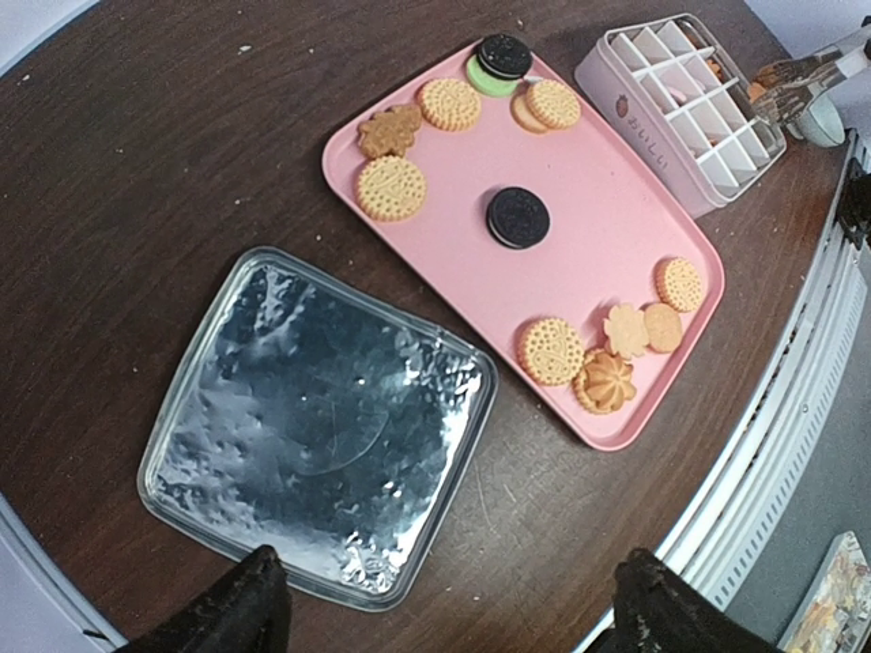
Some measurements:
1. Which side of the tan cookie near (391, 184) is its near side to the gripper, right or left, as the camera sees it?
right
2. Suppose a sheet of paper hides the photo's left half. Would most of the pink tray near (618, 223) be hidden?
no
